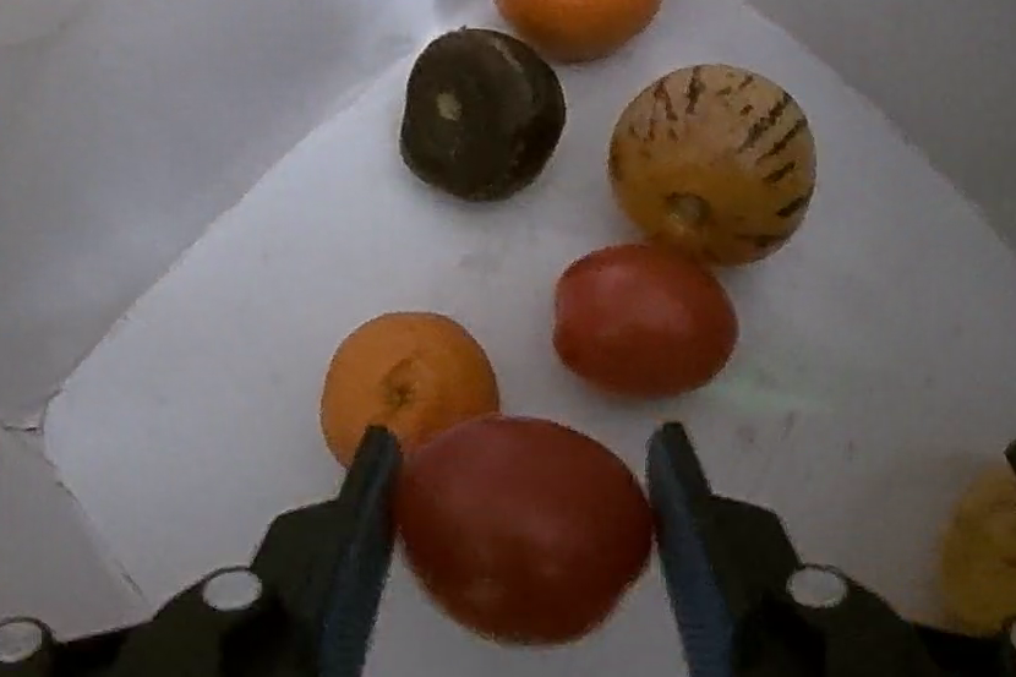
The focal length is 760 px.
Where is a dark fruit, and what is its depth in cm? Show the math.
Position in the image: (484, 131)
Opposite edges: (441, 192), (517, 39)
Apparent size = √((517 − 441)² + (192 − 39)²) = 171 px
Real size ≈ 4.1 cm
Distance = focal length × real size / apparent size = 760 × 4.1 / 171 = 18.2 cm
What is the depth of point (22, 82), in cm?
11.7
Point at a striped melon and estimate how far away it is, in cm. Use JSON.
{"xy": [710, 168], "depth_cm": 15.1}
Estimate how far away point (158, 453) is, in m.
0.174
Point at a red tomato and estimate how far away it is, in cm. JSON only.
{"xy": [520, 535], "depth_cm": 9.2}
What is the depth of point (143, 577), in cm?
16.6
